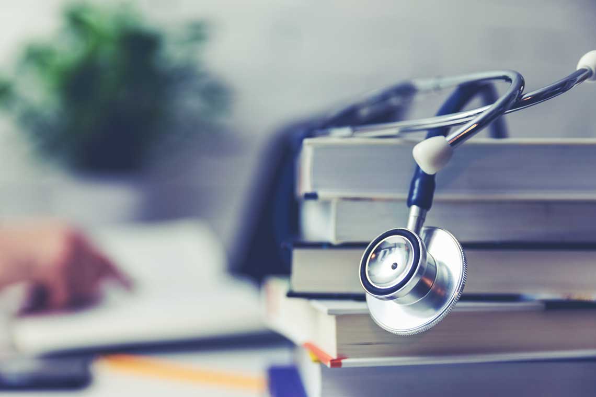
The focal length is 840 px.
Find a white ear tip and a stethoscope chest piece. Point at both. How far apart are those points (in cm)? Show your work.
White ear tip: at (433, 154), depth ≈ 35.1 cm
Stethoscope chest piece: at (412, 278), depth ≈ 34.1 cm
Gap in the image plane ≈ 5.2 cm
Depth gap = 35.1 - 34.1 = 1.0 cm
Distance = √(gap in the image plane² + depth gap²) = √(5.2² + 1.0²) = 5.3 cm
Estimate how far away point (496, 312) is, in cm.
40.1
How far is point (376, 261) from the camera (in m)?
0.363
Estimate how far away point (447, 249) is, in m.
0.359
